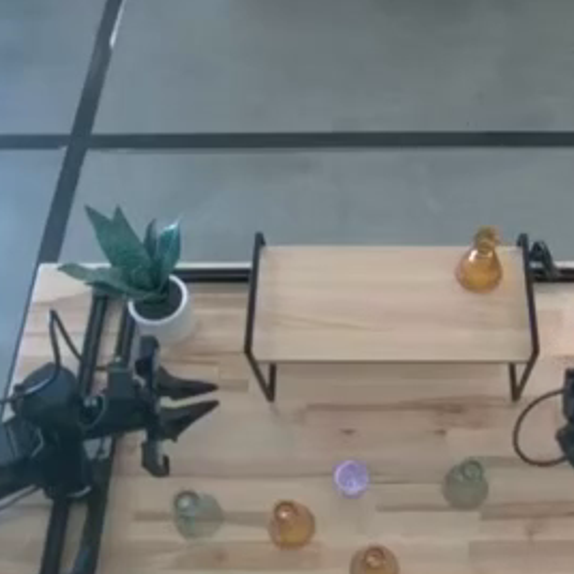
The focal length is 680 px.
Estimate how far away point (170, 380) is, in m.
0.89
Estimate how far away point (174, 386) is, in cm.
89.4
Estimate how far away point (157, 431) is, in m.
0.86
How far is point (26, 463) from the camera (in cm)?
85.3
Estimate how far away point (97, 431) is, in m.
0.88
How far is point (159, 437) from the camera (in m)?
0.88
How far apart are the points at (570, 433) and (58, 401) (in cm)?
62.2
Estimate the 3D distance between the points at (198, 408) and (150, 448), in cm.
8.0
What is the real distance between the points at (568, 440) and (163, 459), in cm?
52.1
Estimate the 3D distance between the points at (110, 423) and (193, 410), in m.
0.11
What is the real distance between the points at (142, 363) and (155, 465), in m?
0.15
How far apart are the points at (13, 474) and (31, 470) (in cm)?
2.2
